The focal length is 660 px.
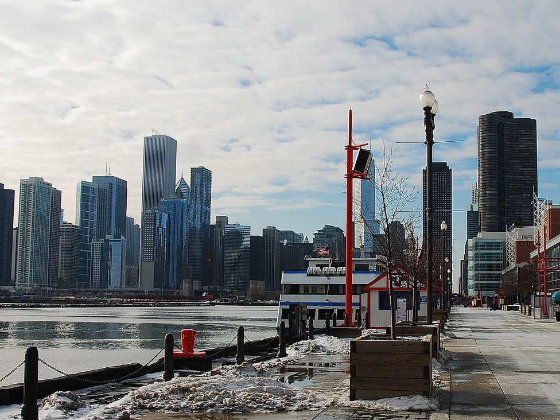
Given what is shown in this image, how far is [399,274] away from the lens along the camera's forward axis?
31396 mm

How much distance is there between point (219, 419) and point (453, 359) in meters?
10.1

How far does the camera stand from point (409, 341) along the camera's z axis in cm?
977

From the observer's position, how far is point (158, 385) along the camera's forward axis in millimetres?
11538

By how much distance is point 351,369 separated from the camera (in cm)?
1011

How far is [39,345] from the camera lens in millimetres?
48320

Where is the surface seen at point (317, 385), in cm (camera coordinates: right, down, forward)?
(73, 339, 1277)

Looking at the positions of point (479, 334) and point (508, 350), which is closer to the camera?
point (508, 350)

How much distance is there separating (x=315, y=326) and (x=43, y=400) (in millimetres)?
43533

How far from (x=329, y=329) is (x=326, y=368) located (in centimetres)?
1465

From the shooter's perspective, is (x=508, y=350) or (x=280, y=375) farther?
(x=508, y=350)

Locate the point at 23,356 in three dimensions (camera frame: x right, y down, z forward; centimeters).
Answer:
(-1546, 883, 4077)

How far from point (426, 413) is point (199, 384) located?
12.8 ft

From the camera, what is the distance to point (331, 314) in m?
54.6

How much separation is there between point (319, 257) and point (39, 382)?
194 ft

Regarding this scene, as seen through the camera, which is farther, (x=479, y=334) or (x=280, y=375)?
(x=479, y=334)

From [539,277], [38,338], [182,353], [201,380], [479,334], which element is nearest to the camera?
[201,380]

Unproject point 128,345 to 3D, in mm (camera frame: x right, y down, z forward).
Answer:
(-11136, 10009, 49361)

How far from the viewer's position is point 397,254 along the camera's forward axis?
1308 inches

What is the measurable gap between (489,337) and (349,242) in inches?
307

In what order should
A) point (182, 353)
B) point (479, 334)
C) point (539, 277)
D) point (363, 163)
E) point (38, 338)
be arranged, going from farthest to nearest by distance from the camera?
point (539, 277), point (38, 338), point (479, 334), point (363, 163), point (182, 353)

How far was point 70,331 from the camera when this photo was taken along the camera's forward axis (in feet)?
227

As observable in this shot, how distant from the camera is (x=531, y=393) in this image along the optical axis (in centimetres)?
1099
